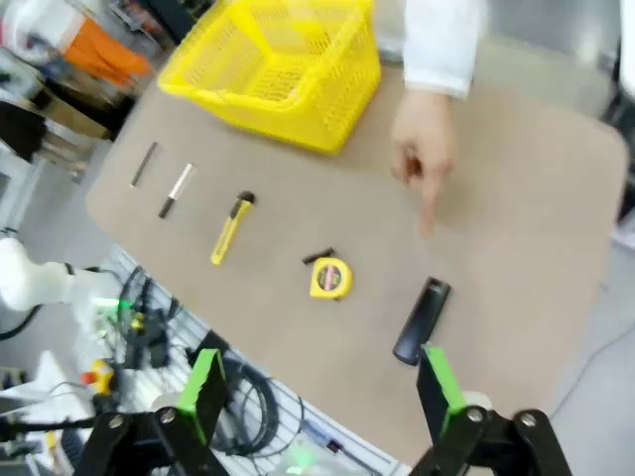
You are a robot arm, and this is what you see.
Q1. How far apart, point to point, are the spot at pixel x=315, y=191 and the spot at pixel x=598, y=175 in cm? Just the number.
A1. 46.8

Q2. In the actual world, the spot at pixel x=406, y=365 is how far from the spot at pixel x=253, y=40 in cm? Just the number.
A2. 68.6

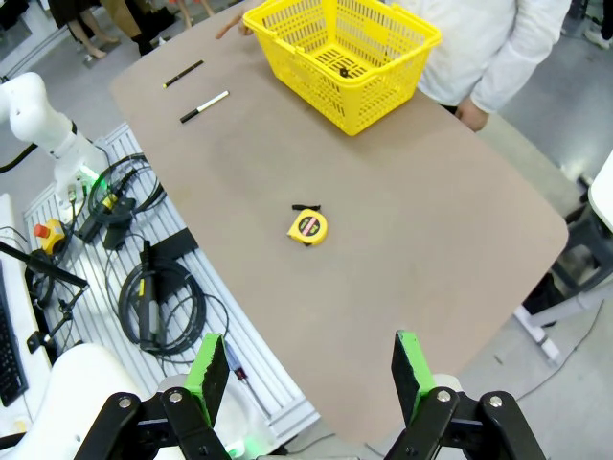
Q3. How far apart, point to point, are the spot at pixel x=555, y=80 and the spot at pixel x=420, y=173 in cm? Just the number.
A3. 192.7

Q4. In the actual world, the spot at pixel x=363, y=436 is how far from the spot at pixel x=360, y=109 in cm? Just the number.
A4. 56.4

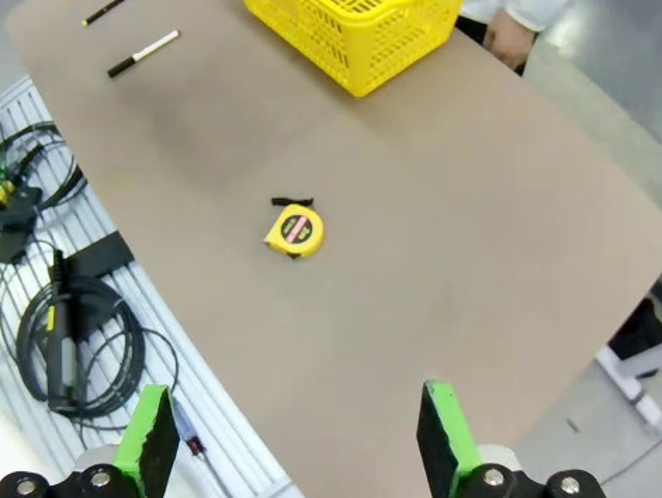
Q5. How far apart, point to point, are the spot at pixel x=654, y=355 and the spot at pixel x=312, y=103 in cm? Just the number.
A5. 115.5

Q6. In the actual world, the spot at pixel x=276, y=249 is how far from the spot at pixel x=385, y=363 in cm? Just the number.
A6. 19.6

